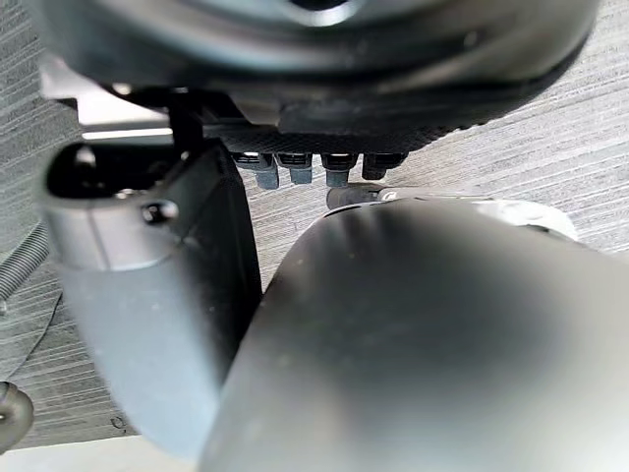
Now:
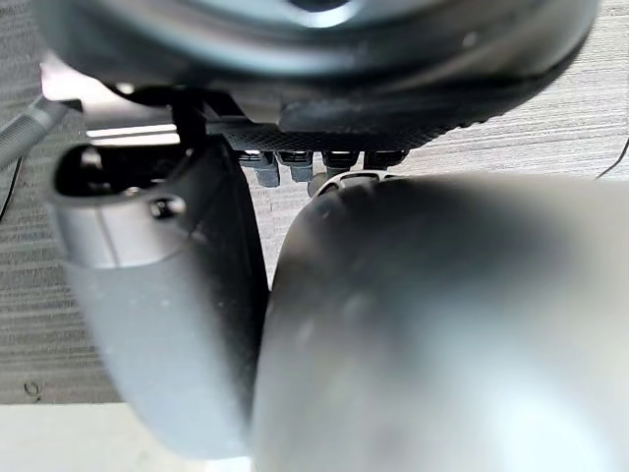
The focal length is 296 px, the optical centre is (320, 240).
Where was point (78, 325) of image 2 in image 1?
hidden
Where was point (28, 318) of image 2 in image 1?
hidden
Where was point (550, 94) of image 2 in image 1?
hidden
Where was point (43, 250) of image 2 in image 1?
hidden
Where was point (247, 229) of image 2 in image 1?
on the gripper
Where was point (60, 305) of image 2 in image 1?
hidden
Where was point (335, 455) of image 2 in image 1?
out of view
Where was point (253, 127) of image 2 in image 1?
on the gripper
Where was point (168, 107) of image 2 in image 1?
on the gripper
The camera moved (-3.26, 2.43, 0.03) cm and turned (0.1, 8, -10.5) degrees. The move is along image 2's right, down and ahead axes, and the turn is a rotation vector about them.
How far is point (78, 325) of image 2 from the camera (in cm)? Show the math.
Same point in image 1: hidden, so can't triangulate
Estimated depth ≈ 73.1 cm
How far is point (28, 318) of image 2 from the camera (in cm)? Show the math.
Same point in image 1: hidden, so can't triangulate
Estimated depth ≈ 73.1 cm
